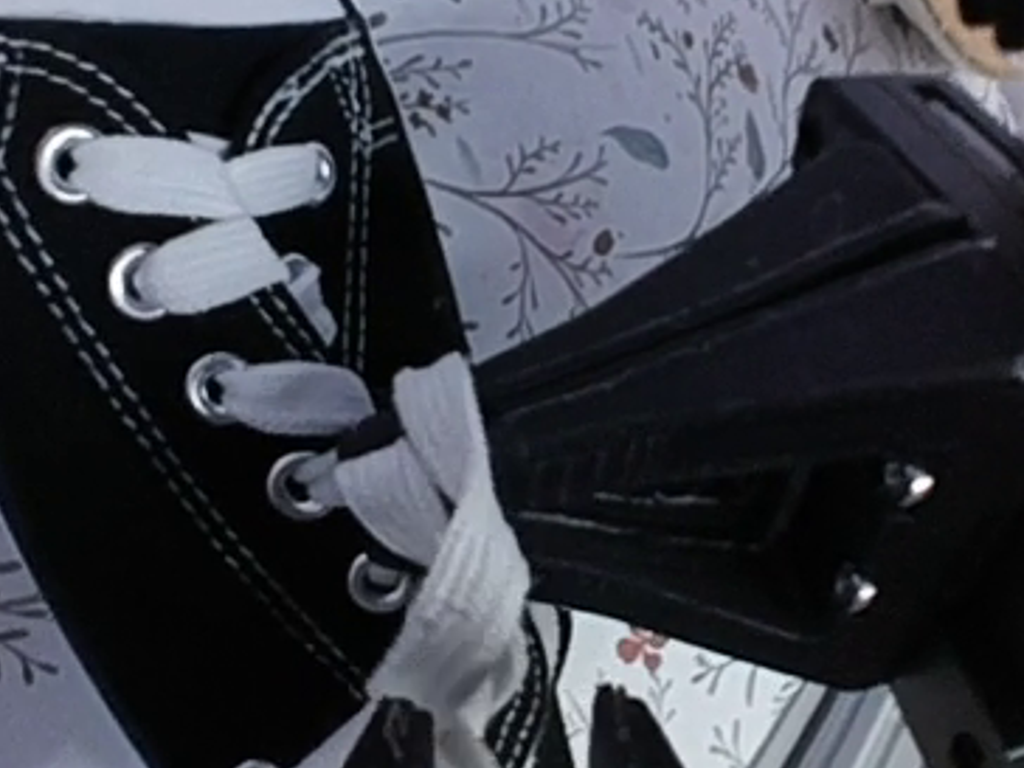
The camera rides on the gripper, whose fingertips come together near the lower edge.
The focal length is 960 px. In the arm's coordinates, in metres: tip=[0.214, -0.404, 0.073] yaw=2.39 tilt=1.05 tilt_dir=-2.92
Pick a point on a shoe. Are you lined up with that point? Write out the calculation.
Shoe: at (153, 248)
Where the gripper would land if lowered straight down: (436, 722)
Gap right in the image ≈ -0.032 m
Gap up in the image ≈ 0.055 m
Image right, in the arm's axes = (cos(yaw), sin(yaw)) = (cos(2.39), sin(2.39)) = (-0.731, 0.683)
Image up, in the arm's axes = (-sin(yaw), cos(yaw)) = (-0.683, -0.731)
Move = gap right × image right + gap up × image up = -0.032 × (-0.731, 0.683) + 0.055 × (-0.683, -0.731) = (-0.014, -0.062) m
Target = tip + move = (0.214, -0.404) + (-0.014, -0.062) = (0.200, -0.466) m
Distance to move = √((-0.014)² + (-0.062)²) = 0.064 m
Lined up (within 0.02 m)? 0.064 ≥ 0.02, so no
